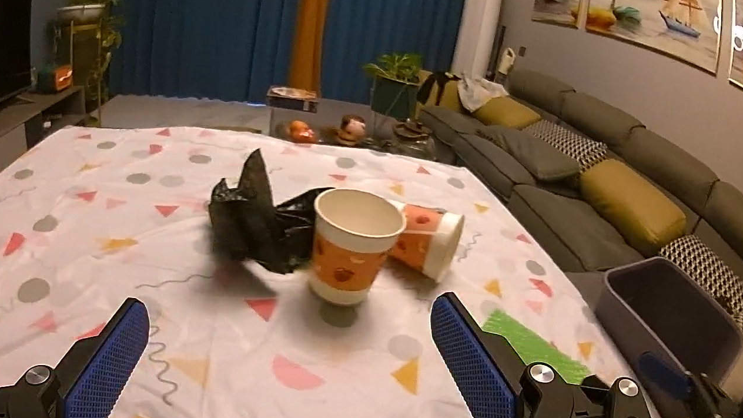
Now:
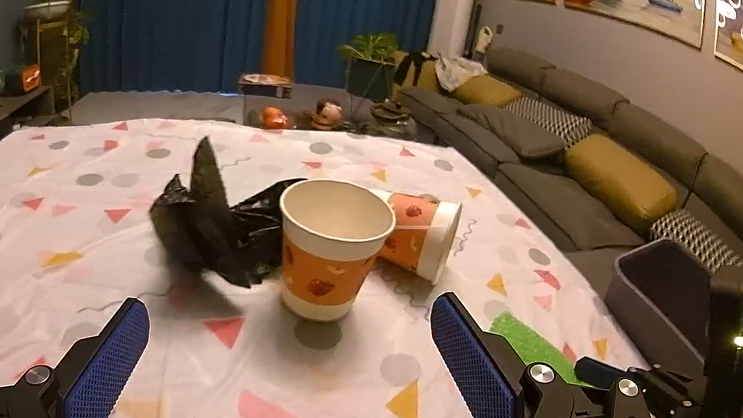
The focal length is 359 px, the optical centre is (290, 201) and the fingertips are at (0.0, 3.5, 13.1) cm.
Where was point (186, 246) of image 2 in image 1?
[234, 236]
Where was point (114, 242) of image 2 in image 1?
[165, 233]
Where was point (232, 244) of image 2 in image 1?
[274, 236]
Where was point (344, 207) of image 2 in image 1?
[365, 212]
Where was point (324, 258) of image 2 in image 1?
[348, 250]
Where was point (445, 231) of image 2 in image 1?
[448, 237]
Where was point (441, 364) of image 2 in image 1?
[439, 354]
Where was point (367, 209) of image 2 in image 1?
[383, 215]
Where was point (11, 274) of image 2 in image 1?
[71, 254]
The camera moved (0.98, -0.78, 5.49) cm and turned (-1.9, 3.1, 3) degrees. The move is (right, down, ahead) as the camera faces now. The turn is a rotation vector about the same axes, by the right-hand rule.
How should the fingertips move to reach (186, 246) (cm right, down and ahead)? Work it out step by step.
In image 1: (234, 236)
Lens distortion: too large to triangulate
Depth by eye ≈ 22.4 cm
Right of the camera ≈ -6.7 cm
Down from the camera ≈ 2.9 cm
From the fingertips = (right, down, depth) - fingertips = (-6.7, 2.9, 22.4) - (0.0, 3.5, 13.1) = (-6.7, -0.6, 9.3) cm
Would closing now pinch that exact spot? no
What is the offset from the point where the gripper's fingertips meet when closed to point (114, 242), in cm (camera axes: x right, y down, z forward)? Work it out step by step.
In image 1: (165, 233)
Lens distortion: too large to triangulate
Depth by eye ≈ 27.4 cm
Right of the camera ≈ -14.8 cm
Down from the camera ≈ 3.4 cm
From the fingertips = (right, down, depth) - fingertips = (-14.8, 3.4, 27.4) - (0.0, 3.5, 13.1) = (-14.8, -0.1, 14.3) cm
Would closing now pinch that exact spot? no
